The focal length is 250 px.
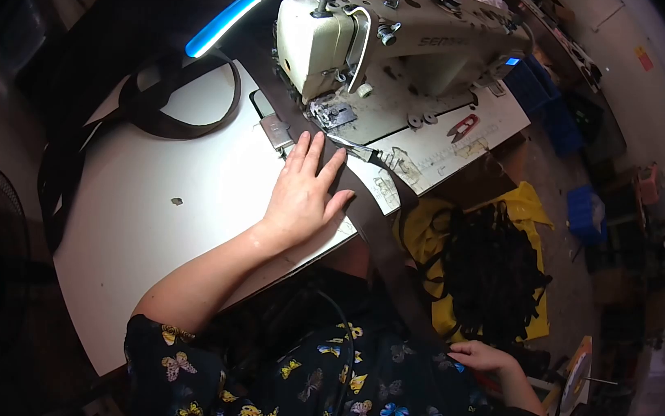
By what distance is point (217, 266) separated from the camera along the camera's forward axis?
0.263m

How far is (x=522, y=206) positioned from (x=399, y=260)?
5.133 feet

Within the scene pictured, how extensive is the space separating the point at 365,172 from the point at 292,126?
0.137 meters

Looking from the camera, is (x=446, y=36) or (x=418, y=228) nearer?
(x=446, y=36)

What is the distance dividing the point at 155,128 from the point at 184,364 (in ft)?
1.110

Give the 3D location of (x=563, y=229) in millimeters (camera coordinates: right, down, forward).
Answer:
(2017, 143, 1500)

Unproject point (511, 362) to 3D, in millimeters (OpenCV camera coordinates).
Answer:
(334, 282, 312)

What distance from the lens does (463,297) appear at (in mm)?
1103

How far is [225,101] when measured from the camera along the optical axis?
0.398m

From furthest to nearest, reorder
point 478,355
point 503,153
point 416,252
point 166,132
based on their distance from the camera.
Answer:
point 416,252
point 503,153
point 478,355
point 166,132

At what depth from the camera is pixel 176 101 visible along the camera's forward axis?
366 millimetres

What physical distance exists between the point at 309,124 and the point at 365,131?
97mm

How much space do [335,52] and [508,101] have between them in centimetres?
59.5

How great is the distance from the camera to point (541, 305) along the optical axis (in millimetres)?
1251

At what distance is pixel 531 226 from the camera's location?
133.1 centimetres

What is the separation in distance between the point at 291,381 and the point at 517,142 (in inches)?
48.41

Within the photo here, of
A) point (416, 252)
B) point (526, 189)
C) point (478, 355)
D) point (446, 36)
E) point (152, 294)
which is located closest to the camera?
point (152, 294)

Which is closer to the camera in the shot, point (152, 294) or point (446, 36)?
point (152, 294)

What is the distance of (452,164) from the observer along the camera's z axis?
0.437 meters

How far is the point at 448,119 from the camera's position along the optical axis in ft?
1.514

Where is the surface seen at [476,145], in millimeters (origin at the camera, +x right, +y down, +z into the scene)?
(303, -137, 462)

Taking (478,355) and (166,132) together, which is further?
(478,355)

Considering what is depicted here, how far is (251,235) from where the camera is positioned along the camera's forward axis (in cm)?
29.6
